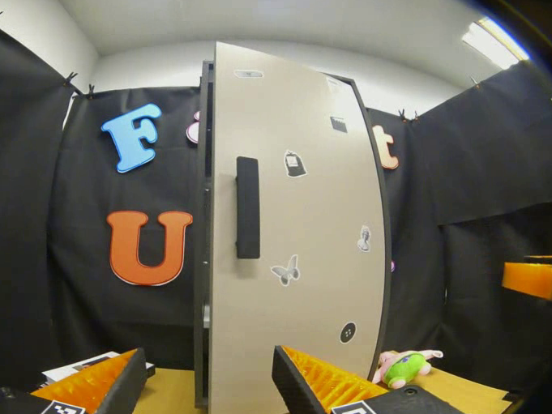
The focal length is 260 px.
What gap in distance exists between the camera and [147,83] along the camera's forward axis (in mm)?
1545

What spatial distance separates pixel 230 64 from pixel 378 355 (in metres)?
0.691

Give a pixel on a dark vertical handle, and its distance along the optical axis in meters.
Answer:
(248, 207), 0.338 meters

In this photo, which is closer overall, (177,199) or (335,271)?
(335,271)

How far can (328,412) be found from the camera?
0.227 ft

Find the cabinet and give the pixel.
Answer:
(204,251)

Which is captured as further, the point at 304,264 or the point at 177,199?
the point at 177,199

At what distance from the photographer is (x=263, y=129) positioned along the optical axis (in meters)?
0.398

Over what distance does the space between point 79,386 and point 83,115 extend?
1258 mm

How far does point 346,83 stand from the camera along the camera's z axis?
0.595 metres

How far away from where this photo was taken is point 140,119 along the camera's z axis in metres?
0.951

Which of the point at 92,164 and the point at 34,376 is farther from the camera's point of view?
the point at 92,164

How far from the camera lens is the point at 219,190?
0.337 metres

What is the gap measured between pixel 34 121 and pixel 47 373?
97.2cm

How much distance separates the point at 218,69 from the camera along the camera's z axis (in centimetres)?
39.1

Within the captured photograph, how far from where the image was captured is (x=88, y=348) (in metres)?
0.605

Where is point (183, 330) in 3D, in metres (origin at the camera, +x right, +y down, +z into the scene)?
(-0.282, 0.448, 0.702)

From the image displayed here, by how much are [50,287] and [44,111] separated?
2.618 feet

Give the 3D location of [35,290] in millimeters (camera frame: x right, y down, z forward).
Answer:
(-768, 291, 525)
